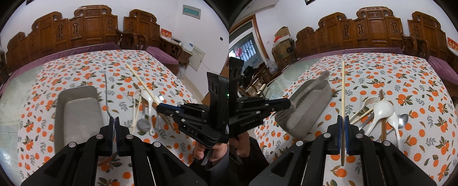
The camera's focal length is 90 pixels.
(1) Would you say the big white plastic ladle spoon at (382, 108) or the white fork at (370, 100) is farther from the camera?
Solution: The white fork
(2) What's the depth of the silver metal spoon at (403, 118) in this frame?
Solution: 0.17 m
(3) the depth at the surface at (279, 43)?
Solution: 1.30 m
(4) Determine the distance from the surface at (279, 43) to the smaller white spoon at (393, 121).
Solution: 2.27 m
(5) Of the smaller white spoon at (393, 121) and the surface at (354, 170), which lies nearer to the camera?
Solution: The surface at (354, 170)
